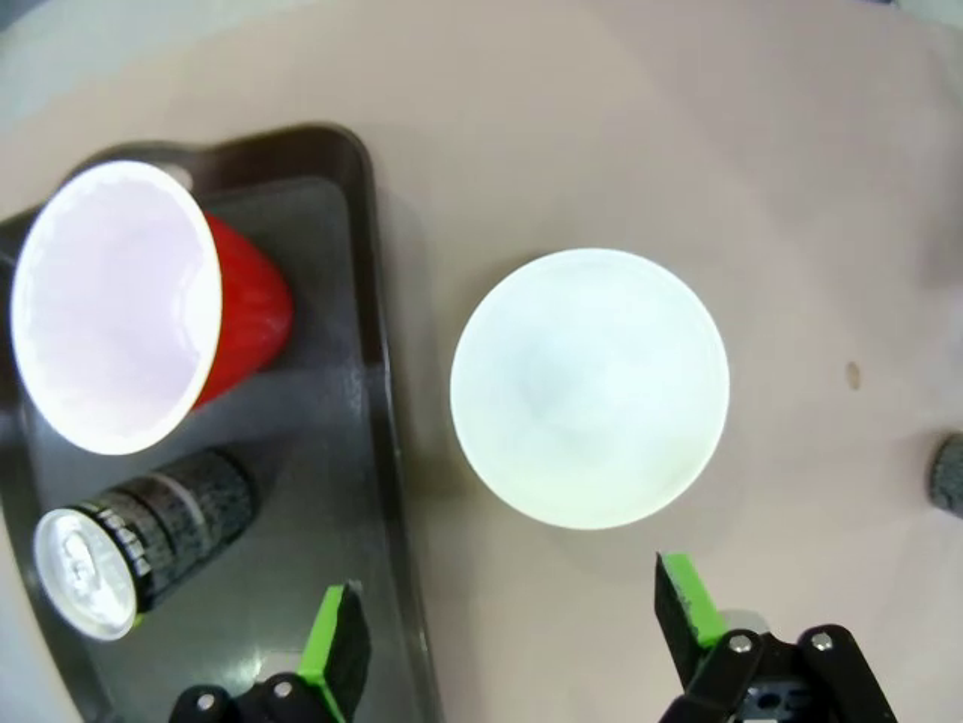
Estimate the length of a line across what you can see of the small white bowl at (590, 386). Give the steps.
Real span: about 11.8 cm
Edges: (589, 249), (589, 529)
Span in the image = 529 - 249 = 280 px
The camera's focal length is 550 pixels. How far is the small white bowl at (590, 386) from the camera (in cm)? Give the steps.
Depth = focal length * real span / span in the image = 550 * 11.8 / 280 = 23.2 cm
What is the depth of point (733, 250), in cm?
25.1
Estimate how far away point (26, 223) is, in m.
0.225
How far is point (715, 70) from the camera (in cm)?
23.8
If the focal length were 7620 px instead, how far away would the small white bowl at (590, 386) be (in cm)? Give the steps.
Depth = focal length * real span / span in the image = 7620 * 11.8 / 280 = 321.1 cm
